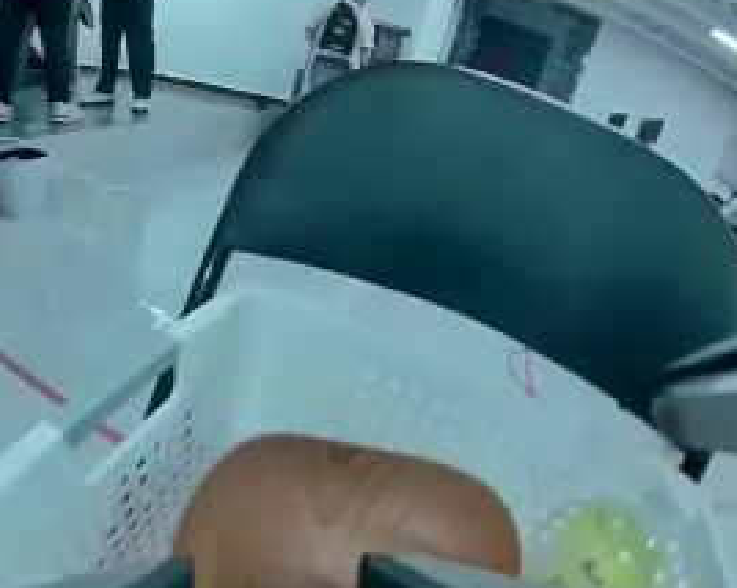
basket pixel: column 317, row 339
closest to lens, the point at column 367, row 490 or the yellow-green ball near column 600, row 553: The yellow-green ball near column 600, row 553.
